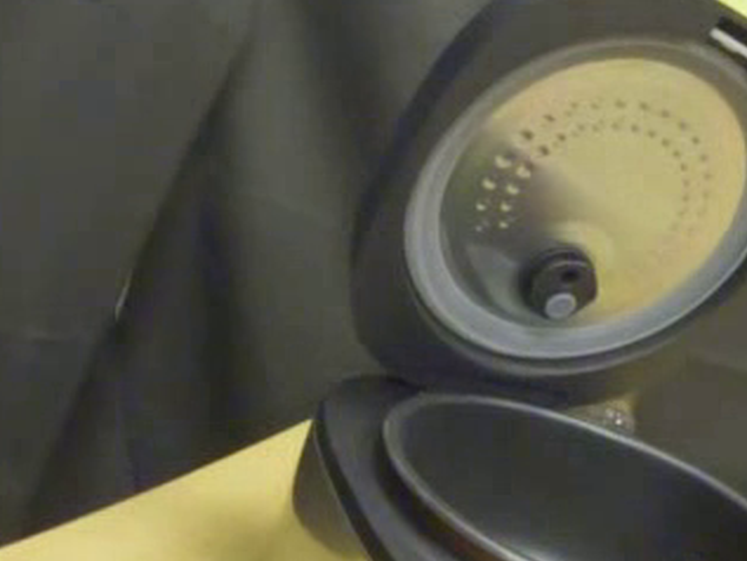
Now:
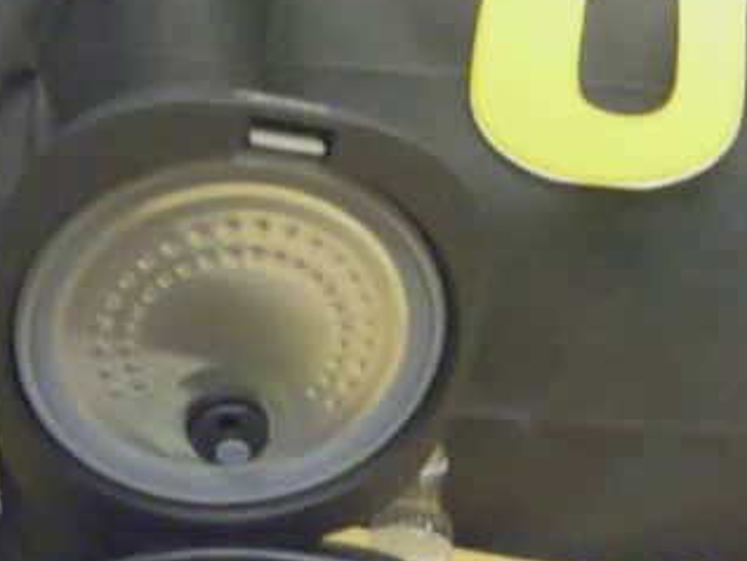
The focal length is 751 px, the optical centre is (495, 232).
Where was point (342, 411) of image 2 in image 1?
[642, 291]
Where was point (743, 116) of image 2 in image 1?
out of view
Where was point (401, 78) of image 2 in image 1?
hidden
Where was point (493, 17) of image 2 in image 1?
out of view
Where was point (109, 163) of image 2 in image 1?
[585, 28]
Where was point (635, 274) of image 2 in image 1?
out of view
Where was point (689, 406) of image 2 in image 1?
out of view
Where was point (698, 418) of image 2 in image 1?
out of view
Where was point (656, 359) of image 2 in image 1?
out of view
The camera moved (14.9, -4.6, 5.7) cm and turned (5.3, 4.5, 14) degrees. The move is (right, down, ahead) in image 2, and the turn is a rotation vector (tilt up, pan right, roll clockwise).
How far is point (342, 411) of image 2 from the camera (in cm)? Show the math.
Same point in image 1: (642, 291)
Lens distortion: too large to triangulate
Depth by eye ≈ 39.2 cm
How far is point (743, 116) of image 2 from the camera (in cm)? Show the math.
Same point in image 1: out of view, so can't triangulate
Depth by eye ≈ 78.5 cm
